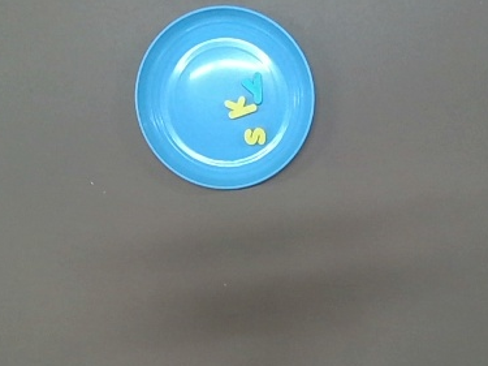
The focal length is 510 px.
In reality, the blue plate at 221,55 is 20 cm wide.
